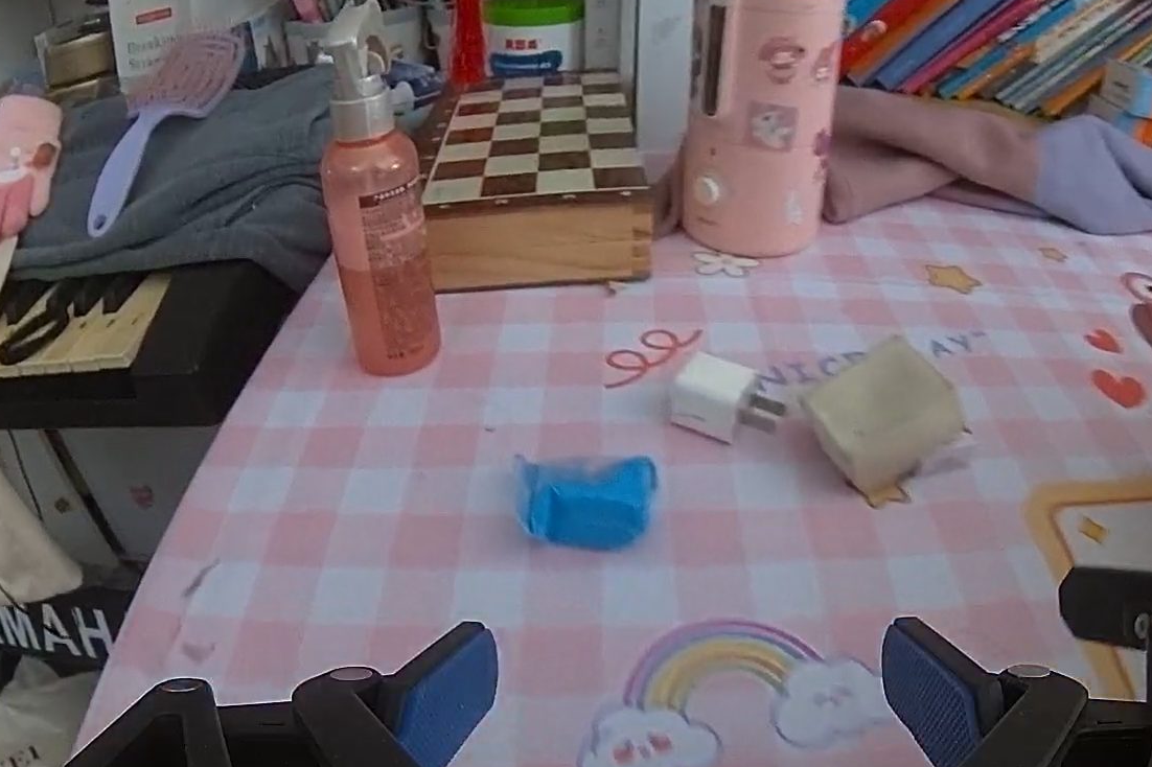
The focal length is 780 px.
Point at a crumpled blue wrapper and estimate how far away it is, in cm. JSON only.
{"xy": [584, 504], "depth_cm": 27.0}
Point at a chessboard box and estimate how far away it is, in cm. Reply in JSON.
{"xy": [534, 184], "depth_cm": 40.2}
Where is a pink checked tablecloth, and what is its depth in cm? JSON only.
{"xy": [752, 560], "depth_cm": 28.1}
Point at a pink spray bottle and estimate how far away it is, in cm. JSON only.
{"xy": [378, 214], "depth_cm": 29.4}
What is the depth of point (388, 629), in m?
0.246
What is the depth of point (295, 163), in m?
0.406
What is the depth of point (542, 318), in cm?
39.1
